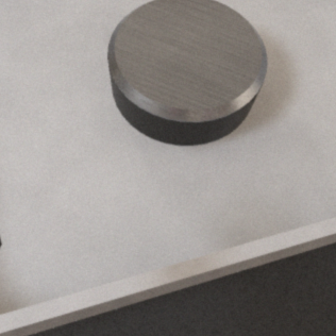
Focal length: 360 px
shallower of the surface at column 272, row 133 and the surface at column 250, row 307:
The surface at column 250, row 307
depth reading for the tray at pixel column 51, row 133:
20cm
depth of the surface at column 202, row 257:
13cm
